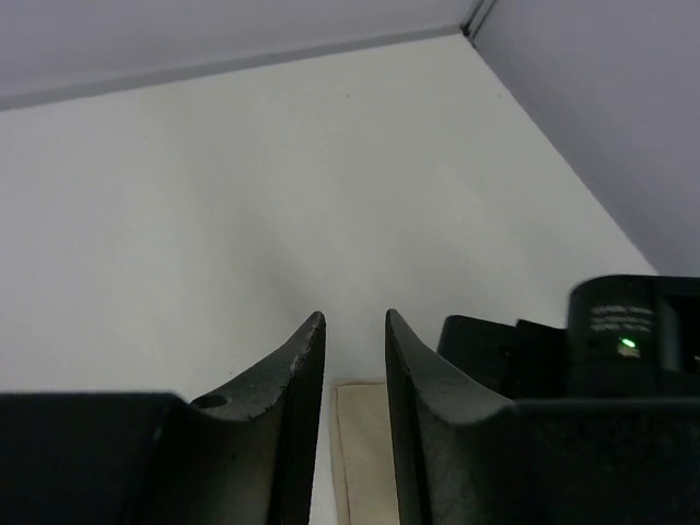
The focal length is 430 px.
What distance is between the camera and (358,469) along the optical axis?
38.5 centimetres

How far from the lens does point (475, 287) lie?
1.681 feet

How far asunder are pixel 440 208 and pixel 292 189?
190 mm

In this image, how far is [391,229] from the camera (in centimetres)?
51.1

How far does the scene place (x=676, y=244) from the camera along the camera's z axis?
0.645 meters

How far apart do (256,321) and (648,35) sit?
25.12 inches

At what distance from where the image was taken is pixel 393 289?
47.6 centimetres

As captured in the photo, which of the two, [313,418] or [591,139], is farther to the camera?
[591,139]

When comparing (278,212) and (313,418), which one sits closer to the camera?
(313,418)

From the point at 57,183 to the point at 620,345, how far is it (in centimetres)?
48.3

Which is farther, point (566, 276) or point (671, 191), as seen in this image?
point (671, 191)

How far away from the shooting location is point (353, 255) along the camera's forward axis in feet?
1.574

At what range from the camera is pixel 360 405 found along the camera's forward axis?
410 millimetres

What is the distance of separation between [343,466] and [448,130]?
0.468m

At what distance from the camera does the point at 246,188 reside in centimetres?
47.6

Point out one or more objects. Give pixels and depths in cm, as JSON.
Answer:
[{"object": "black housing", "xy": [634, 328], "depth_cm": 20.3}]

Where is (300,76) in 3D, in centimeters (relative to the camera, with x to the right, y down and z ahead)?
(-7.6, -25.5, 57.8)

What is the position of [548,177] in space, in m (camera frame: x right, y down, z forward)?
(0.291, -0.131, 0.644)
